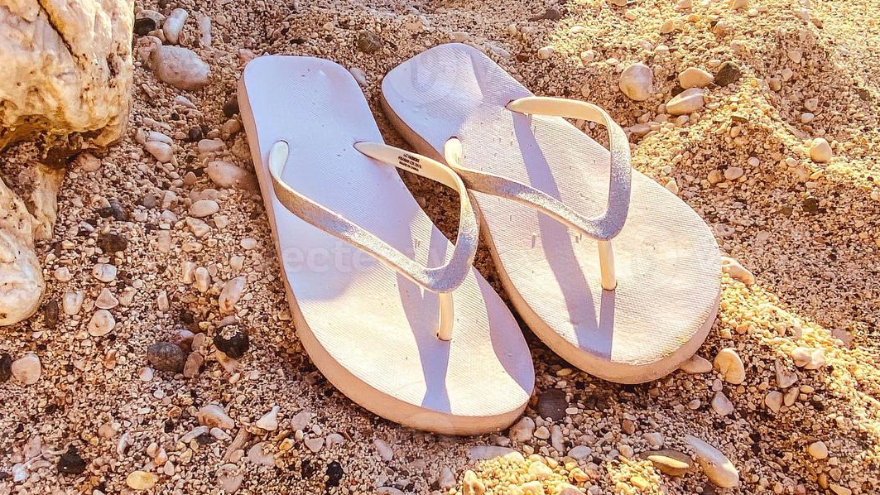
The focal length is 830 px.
the pair of white flip flops at x=508, y=199 distance from viewpoint: 46cm
pixel x=450, y=138 vs the white flip flop at x=378, y=260 nearer: the white flip flop at x=378, y=260
less depth (pixel x=470, y=406 vs pixel x=209, y=145): pixel x=470, y=406
